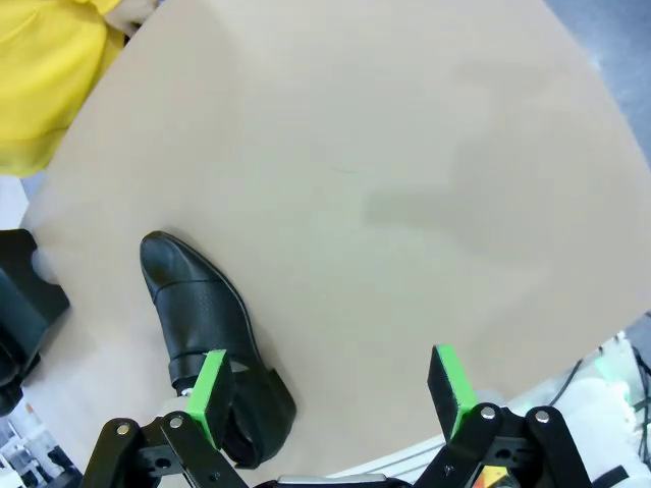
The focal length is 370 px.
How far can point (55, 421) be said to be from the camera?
2.058 ft

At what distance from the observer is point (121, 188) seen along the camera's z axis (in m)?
0.413

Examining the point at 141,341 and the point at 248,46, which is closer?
the point at 248,46

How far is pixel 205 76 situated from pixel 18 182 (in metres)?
2.377

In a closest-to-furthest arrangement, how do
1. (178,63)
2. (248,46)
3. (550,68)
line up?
(550,68)
(248,46)
(178,63)

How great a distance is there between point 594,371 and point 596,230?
277 mm

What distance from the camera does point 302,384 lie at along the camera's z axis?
0.402m

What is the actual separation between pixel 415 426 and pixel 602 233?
28.6 cm

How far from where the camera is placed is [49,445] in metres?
1.986

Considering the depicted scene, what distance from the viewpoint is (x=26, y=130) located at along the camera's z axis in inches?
15.63

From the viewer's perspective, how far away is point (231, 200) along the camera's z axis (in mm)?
374

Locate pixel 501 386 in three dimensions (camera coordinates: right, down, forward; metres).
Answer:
(0.186, 0.150, 0.340)

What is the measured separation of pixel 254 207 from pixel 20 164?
43.8 centimetres

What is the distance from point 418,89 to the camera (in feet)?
0.993

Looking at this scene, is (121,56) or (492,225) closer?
(492,225)

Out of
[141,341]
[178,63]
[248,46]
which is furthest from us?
[141,341]

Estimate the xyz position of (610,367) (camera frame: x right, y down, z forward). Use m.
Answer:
(0.421, 0.179, 0.408)

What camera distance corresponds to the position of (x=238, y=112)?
1.153ft

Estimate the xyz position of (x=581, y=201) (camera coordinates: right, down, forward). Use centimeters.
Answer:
(23.5, -4.0, 28.2)

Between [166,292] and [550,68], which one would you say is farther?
[166,292]

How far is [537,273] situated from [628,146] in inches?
6.17

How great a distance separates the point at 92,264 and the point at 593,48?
57.70 inches

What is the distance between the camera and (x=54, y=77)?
0.385 meters
